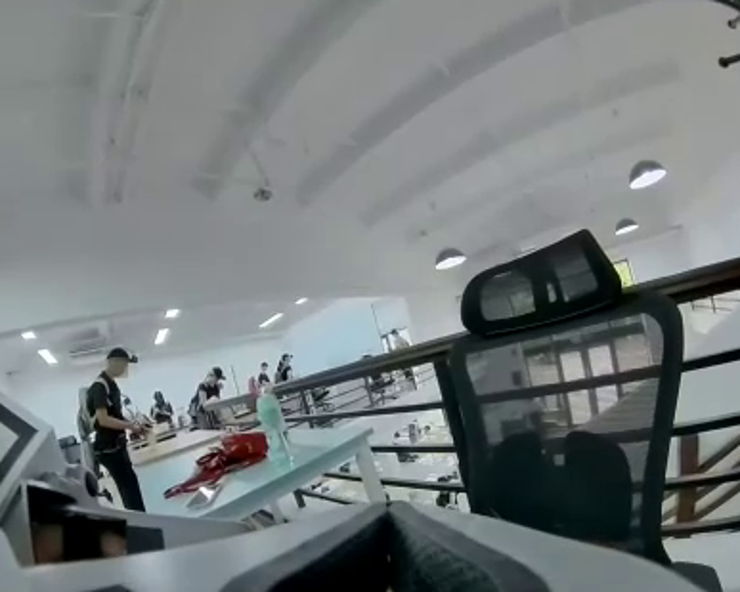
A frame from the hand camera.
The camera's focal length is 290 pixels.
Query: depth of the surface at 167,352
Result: It's about 200.9 in away.
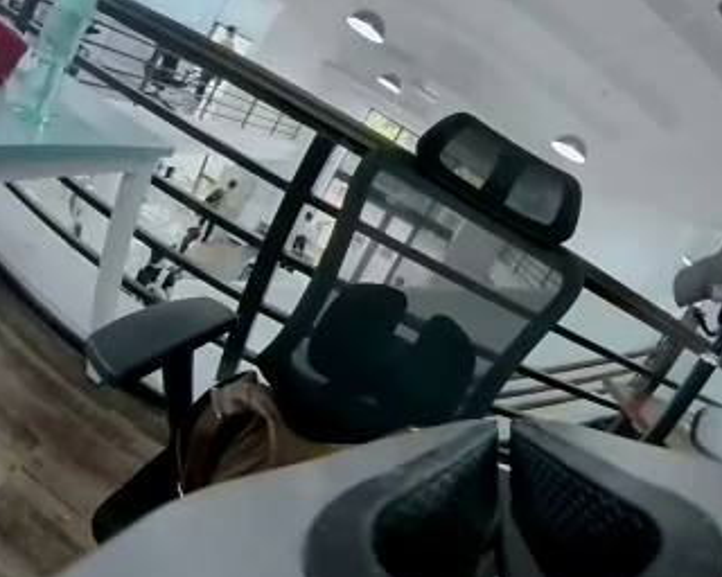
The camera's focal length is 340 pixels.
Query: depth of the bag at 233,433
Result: It's about 16.7 in away.
